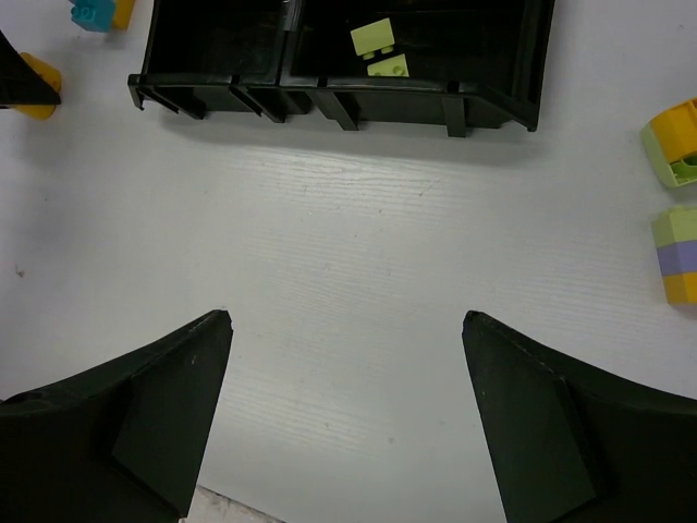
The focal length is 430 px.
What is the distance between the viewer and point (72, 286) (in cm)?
44.7

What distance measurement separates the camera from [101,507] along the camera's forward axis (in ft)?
0.247

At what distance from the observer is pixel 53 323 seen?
1.476 ft

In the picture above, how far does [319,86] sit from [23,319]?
0.418 meters

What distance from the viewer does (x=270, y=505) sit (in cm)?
35.7

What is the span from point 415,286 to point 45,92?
1.446ft

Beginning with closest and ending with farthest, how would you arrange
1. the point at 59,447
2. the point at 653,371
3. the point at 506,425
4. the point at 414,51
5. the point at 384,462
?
the point at 59,447, the point at 506,425, the point at 653,371, the point at 384,462, the point at 414,51

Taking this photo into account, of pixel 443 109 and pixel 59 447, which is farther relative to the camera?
pixel 443 109

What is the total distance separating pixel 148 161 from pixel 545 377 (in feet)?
1.434

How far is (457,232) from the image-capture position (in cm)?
33.3

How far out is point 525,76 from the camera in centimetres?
29.1

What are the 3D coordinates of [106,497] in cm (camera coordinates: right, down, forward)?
(-4.3, 4.3, 7.6)

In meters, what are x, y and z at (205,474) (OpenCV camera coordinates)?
(-0.124, 0.191, 0.378)

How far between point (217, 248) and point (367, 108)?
0.607 ft

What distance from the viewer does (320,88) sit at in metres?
0.294

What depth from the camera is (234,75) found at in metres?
0.318

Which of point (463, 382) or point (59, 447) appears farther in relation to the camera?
point (463, 382)

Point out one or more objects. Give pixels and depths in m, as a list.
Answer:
- tray (339, 98): 0.307 m
